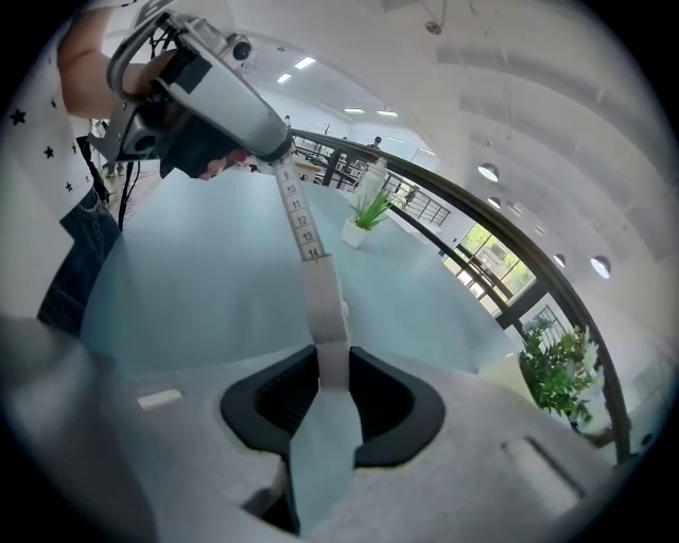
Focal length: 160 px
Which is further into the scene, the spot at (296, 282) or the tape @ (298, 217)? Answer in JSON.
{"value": "spot at (296, 282)"}
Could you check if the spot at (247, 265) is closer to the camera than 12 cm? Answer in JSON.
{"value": false}
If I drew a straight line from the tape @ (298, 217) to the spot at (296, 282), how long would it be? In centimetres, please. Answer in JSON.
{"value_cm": 11.7}
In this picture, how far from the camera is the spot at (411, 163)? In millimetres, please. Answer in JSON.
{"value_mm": 630}
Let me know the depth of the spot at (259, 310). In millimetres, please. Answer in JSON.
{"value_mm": 157}
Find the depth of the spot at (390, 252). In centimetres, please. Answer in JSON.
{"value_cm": 38.8}
